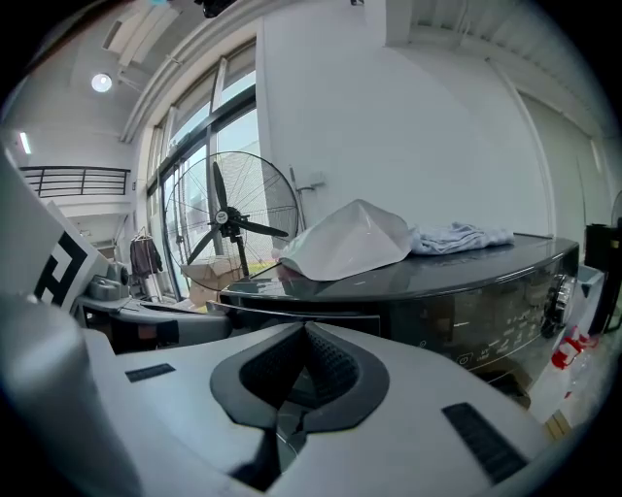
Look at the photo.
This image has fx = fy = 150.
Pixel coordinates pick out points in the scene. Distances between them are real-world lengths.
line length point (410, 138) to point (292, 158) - 72 cm.
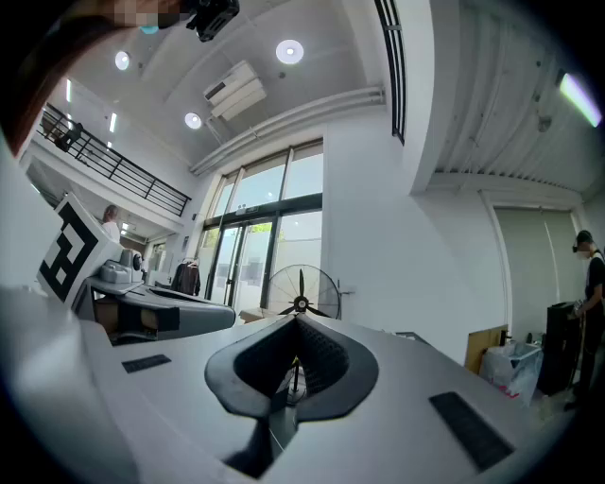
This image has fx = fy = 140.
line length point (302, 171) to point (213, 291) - 305 cm.
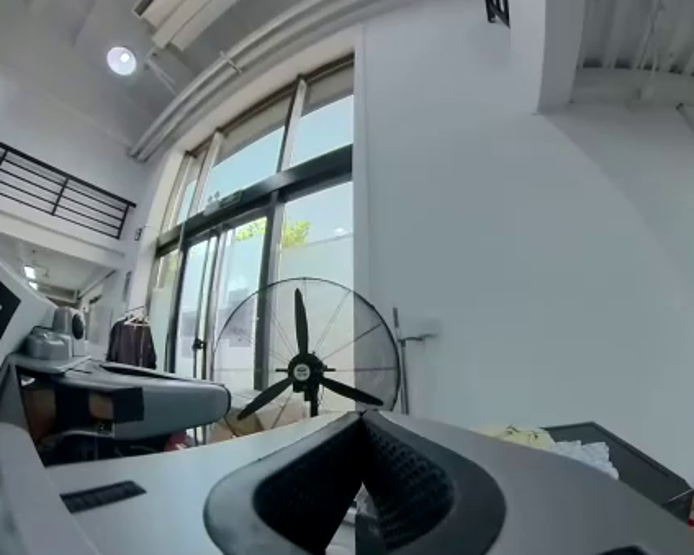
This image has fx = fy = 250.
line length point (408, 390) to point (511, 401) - 43 cm.
